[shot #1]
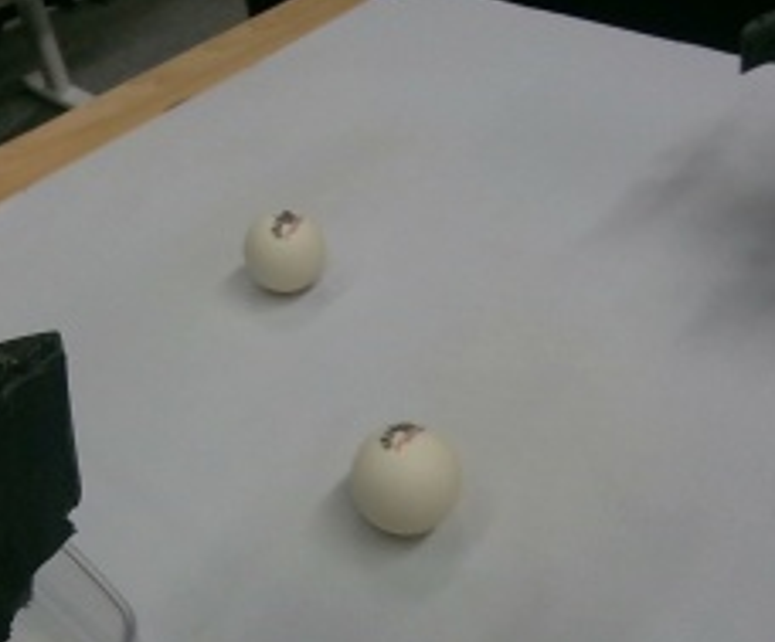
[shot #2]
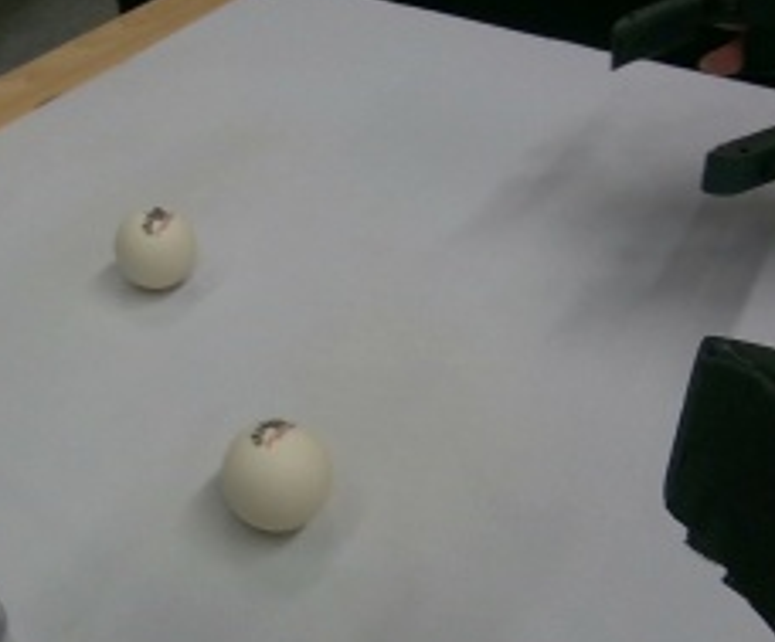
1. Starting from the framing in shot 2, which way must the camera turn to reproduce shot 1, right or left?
left
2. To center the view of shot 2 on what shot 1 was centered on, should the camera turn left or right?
left
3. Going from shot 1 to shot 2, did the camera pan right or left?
right
